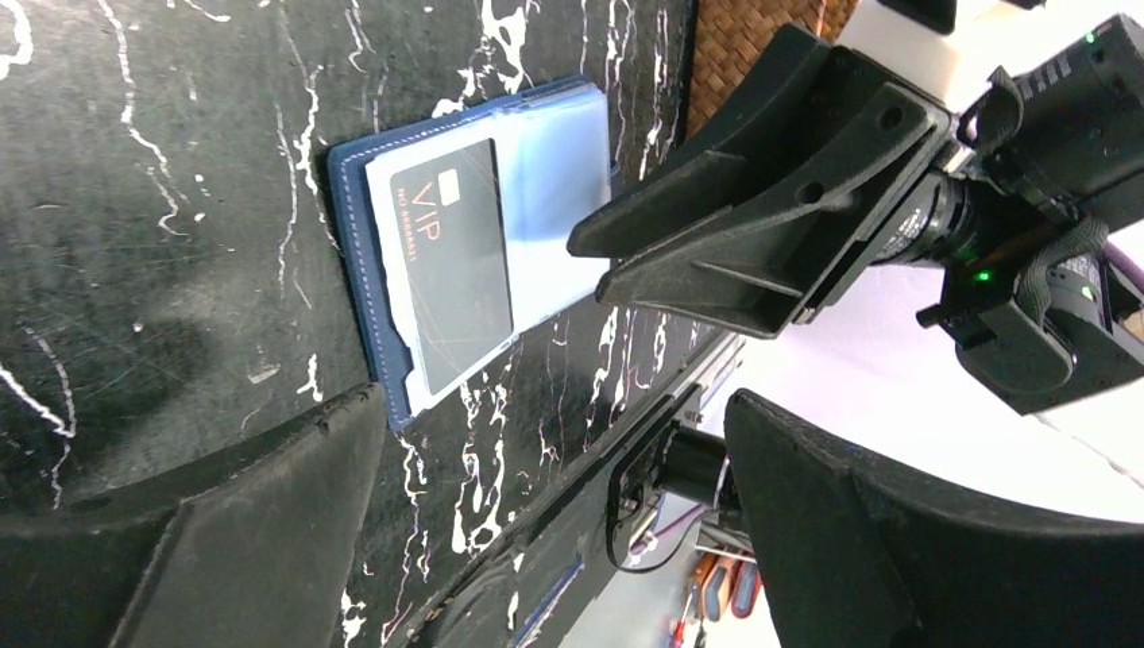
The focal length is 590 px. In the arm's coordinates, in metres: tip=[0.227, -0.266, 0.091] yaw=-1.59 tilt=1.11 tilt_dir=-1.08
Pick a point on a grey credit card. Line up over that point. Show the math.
Grey credit card: pixel (447, 192)
Where the gripper would land: (336, 333)
Offset right in the picture ≈ 0.045 m
Offset up in the picture ≈ 0.038 m
Picture right, in the arm's axes = (cos(yaw), sin(yaw)) = (cos(-1.59), sin(-1.59)) = (-0.019, -1.000)
Picture up, in the arm's axes = (-sin(yaw), cos(yaw)) = (1.000, -0.019)
Move = offset right × picture right + offset up × picture up = 0.045 × (-0.019, -1.000) + 0.038 × (1.000, -0.019) = (0.037, -0.046) m
New position = tip + move = (0.227, -0.266) + (0.037, -0.046) = (0.264, -0.312) m
Distance to move = √(0.037² + (-0.046)²) = 0.059 m
Lined up before the move (within 0.02 m)? 0.059 ≥ 0.02, so no
